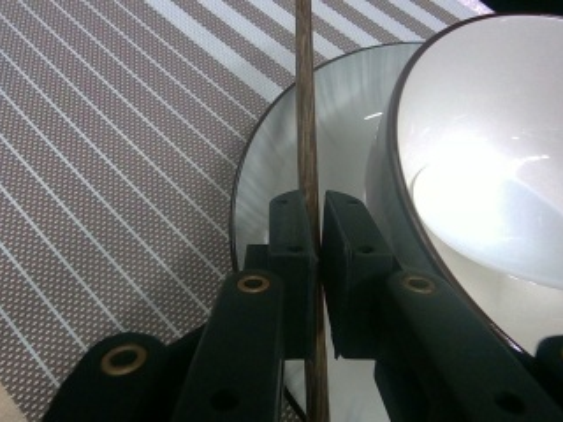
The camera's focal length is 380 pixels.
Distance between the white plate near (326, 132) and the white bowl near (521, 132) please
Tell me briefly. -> Best guess: 0.071 meters.
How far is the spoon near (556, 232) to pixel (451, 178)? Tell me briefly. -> 0.035 meters
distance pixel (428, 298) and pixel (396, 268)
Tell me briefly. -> That's roughly 0.011 meters.
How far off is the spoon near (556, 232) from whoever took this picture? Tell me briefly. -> The camera is 0.120 meters from the spoon near (556, 232).
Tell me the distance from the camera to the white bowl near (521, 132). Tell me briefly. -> Somewhere near 0.128 meters.
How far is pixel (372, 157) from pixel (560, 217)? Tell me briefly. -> About 0.069 meters.
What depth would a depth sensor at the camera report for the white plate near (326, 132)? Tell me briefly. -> Around 0.162 meters.
